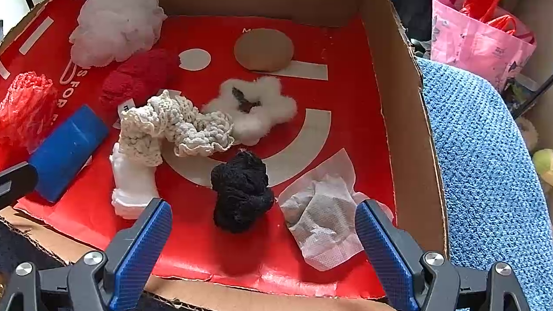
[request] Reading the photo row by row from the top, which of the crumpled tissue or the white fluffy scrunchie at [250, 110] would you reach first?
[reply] The white fluffy scrunchie
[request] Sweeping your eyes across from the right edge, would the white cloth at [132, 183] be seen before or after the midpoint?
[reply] After
